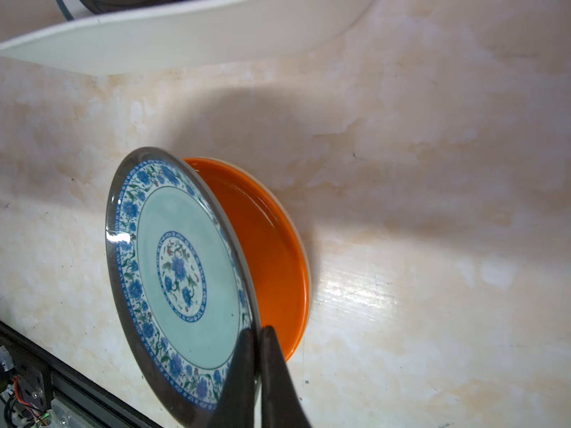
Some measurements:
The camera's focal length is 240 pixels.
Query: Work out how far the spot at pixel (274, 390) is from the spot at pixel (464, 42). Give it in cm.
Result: 15.5 cm.
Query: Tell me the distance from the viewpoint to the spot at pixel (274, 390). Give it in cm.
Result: 6.5 cm.
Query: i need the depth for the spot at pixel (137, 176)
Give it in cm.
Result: 13.9 cm.
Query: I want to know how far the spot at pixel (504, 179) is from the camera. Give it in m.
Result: 0.126 m.
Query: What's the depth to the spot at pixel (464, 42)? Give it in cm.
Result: 11.9 cm.
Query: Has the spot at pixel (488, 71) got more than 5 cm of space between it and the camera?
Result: Yes.
